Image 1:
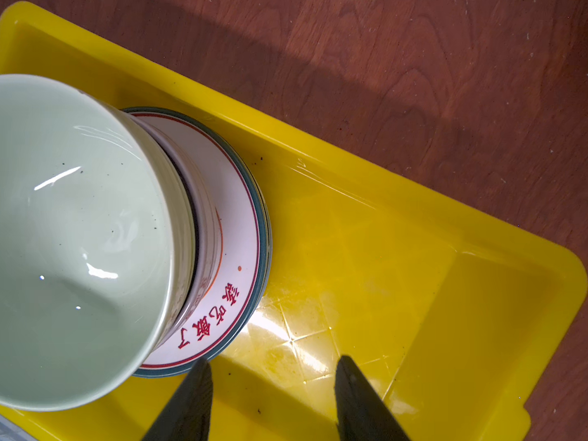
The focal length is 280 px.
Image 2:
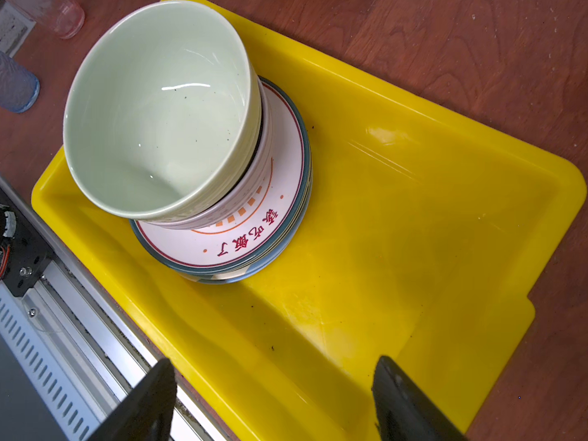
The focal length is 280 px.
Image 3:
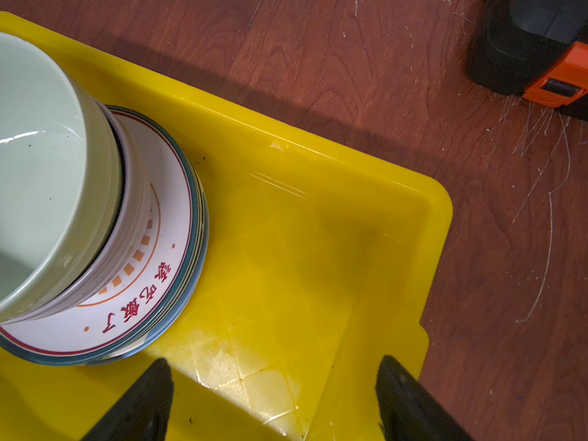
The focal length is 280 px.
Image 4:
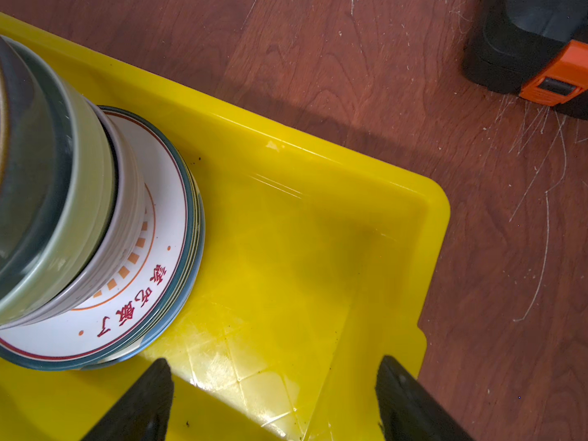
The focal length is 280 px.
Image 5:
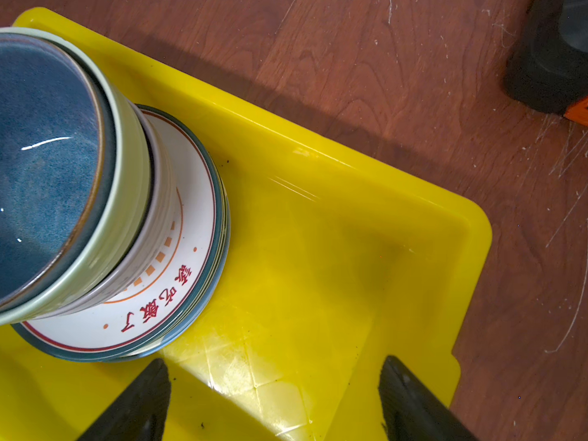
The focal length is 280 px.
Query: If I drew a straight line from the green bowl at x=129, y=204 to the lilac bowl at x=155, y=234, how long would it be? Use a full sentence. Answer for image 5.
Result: The direct distance between the green bowl at x=129, y=204 and the lilac bowl at x=155, y=234 works out to 3.6 centimetres.
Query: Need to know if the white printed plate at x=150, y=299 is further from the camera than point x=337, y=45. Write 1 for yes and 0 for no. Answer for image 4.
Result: 0
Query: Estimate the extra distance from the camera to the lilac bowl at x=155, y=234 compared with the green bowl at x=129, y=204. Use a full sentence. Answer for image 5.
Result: Measured from the camera, the lilac bowl at x=155, y=234 sits behind the green bowl at x=129, y=204 by 3.2 centimetres.
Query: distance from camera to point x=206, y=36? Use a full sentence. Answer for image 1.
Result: The z-distance from the camera to point x=206, y=36 is 24.9 centimetres.
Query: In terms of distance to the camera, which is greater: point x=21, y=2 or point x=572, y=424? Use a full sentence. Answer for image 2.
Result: Between point x=21, y=2 and point x=572, y=424, the greater distance from the camera belongs to point x=21, y=2.
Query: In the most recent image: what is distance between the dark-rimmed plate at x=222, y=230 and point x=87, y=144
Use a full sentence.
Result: The dark-rimmed plate at x=222, y=230 and point x=87, y=144 sit about 11.3 centimetres from each other.
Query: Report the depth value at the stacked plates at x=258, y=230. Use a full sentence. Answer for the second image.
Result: Along the camera's viewing axis, the stacked plates at x=258, y=230 is 25.9 centimetres out.
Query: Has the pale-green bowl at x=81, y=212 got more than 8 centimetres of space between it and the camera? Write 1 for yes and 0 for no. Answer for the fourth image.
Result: 1
